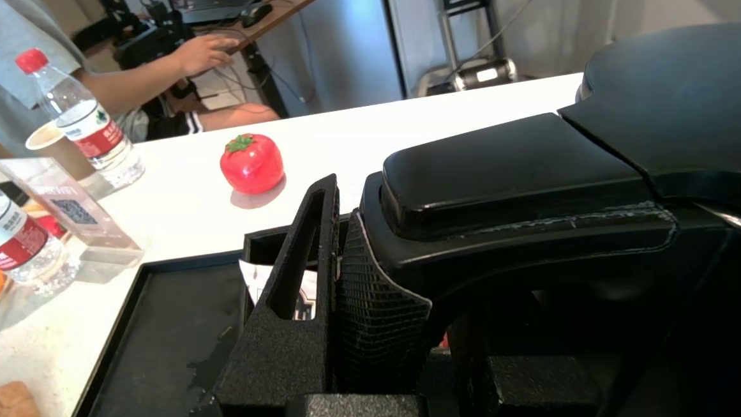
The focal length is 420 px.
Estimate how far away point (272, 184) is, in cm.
51.8
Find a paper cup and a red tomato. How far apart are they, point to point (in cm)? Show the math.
Paper cup: at (47, 142), depth: about 60.5 cm
Red tomato: at (251, 166), depth: about 49.5 cm
Difference across the image: about 33.2 cm
Depth difference = 60.5 - 49.5 = 11.0 cm
Distance = sqrt(difference across the image^2 + depth difference^2) = sqrt(33.2^2 + 11.0^2) = 35.0 cm
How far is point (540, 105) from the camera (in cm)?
49.0
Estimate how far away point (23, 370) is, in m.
0.441
